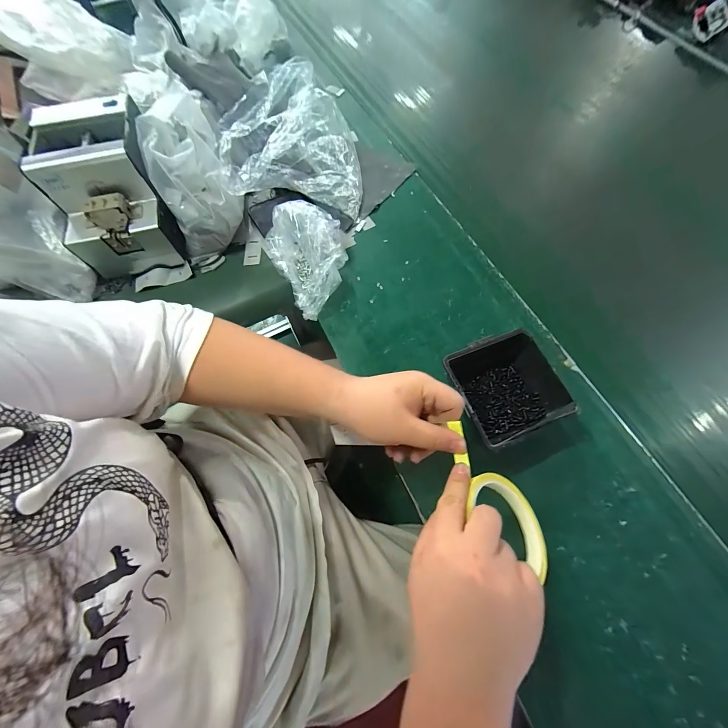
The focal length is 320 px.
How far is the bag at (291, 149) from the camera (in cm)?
50.5
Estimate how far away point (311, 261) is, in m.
0.432
